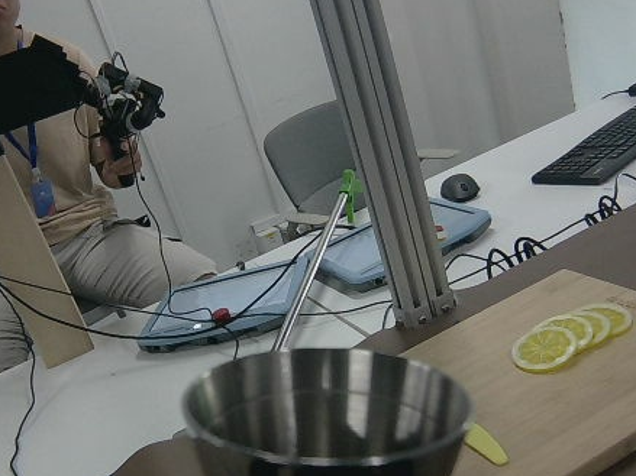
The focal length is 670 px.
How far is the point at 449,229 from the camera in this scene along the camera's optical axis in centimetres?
121.5

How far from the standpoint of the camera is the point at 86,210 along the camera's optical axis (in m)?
1.621

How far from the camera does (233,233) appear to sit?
2756mm

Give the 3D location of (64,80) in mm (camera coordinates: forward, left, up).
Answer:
(1134, 433, 270)

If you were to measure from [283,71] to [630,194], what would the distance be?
1774mm

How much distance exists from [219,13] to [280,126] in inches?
27.89

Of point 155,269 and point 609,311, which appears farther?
point 155,269

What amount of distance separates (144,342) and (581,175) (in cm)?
86.5

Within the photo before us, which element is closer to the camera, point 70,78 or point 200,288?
point 70,78

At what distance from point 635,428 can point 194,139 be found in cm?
227.1

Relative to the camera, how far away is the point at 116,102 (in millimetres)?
1229

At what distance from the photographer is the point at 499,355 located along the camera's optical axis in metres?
0.653

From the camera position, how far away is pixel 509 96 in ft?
8.971

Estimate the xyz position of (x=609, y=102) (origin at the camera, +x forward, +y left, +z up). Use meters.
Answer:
(1.766, -0.729, 0.341)

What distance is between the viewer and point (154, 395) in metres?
1.012

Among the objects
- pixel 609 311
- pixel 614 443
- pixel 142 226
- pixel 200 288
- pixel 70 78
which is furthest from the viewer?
pixel 142 226

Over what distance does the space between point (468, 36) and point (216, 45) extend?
100.2 centimetres

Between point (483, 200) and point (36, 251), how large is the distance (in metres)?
0.865

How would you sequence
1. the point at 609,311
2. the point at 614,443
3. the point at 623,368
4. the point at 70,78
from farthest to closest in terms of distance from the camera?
the point at 70,78
the point at 609,311
the point at 623,368
the point at 614,443

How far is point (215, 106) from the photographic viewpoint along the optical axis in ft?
8.604

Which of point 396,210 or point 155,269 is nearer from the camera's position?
point 396,210

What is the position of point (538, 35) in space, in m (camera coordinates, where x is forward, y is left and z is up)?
(2.529, -0.791, 0.731)

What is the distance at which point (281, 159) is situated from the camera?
2.126 metres
